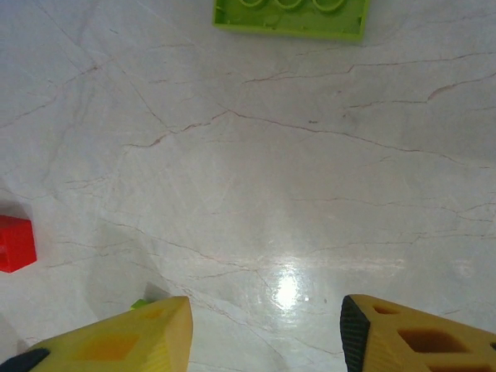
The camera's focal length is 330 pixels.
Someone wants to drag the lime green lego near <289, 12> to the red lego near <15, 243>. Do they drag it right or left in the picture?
left
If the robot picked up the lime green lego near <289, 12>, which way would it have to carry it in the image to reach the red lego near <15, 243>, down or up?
down
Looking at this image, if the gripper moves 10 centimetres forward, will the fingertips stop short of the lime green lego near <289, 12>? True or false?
false
